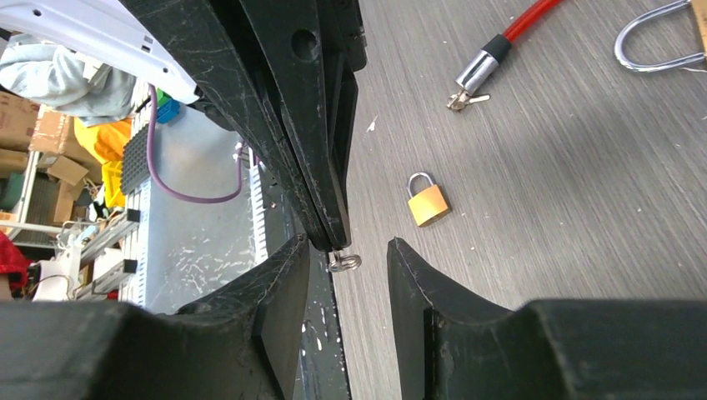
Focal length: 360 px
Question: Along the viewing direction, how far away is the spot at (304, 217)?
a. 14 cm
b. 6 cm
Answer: a

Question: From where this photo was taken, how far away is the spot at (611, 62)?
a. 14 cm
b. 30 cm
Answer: b

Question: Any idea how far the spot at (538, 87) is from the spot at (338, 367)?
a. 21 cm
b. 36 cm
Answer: b

